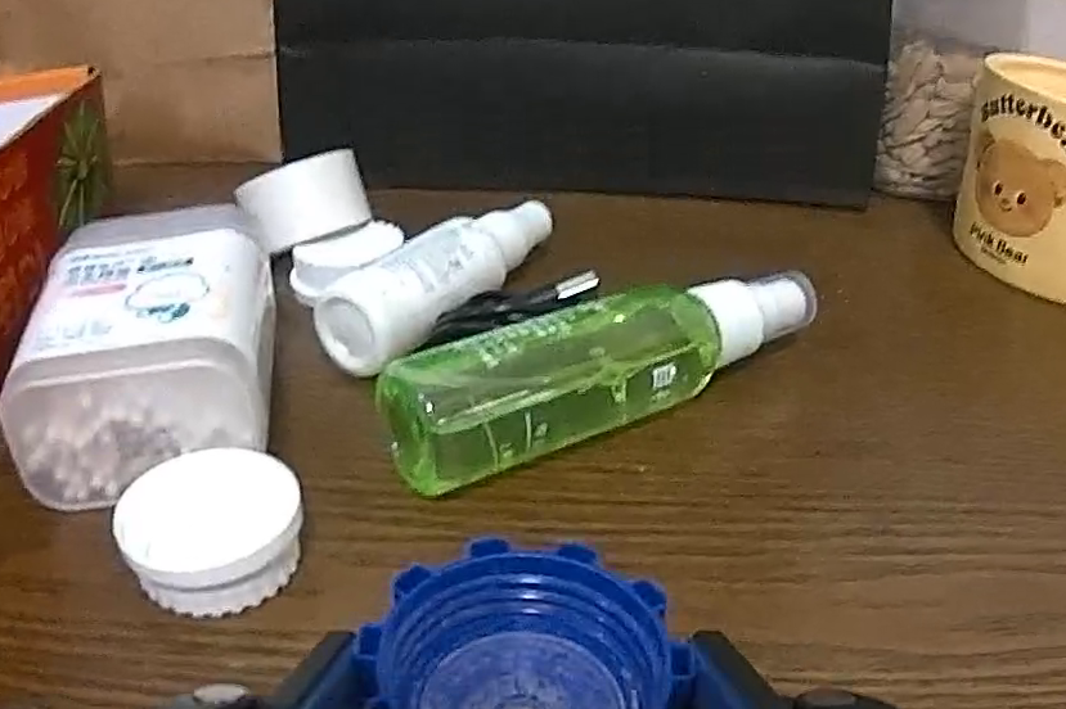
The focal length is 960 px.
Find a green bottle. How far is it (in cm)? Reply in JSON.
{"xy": [574, 383], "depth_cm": 22.7}
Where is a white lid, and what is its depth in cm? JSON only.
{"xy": [210, 537], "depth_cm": 19.2}
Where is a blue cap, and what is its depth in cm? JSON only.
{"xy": [518, 691], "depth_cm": 14.0}
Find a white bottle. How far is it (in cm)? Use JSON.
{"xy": [428, 280], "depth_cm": 27.6}
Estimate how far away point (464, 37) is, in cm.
37.2
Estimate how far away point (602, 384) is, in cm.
23.2
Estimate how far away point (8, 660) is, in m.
0.181
